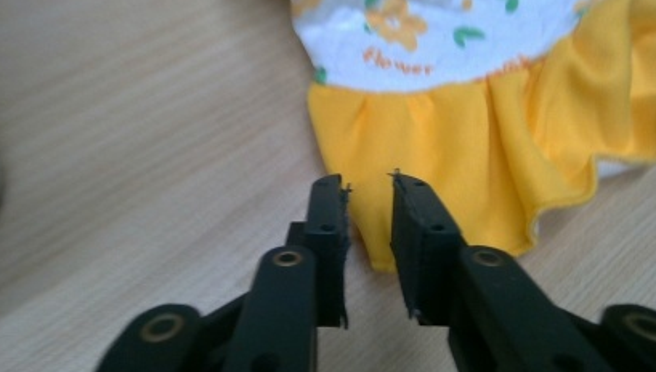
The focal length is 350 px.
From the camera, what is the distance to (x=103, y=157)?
13.4cm

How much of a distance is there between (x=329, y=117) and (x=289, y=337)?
3.54 inches

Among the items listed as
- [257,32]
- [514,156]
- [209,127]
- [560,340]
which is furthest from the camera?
[257,32]

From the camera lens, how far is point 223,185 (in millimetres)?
132

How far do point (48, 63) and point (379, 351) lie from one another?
7.06 inches

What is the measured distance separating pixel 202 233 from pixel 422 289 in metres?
0.081

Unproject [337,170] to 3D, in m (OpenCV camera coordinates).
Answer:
(0.003, -0.005, 0.117)

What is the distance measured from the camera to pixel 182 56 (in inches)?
6.10

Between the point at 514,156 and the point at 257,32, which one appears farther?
the point at 257,32

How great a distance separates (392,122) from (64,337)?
12.9 cm

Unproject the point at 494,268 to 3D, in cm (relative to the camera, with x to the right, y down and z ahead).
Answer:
(3.2, 1.6, 6.6)

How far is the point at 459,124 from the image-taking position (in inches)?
4.99

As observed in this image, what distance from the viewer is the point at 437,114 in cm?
13.5

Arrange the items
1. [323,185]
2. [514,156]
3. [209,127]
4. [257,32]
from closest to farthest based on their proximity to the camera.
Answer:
[323,185]
[514,156]
[209,127]
[257,32]

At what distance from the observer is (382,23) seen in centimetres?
15.6

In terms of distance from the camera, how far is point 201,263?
120mm

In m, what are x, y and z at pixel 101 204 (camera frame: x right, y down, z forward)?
(-0.082, 0.007, 0.127)

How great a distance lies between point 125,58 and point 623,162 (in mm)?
206

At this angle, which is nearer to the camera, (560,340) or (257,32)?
(560,340)

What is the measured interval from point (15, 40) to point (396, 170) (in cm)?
17.7

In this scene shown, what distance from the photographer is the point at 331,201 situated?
0.086m

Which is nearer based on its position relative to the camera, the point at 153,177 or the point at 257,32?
the point at 153,177

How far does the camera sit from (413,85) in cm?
14.1
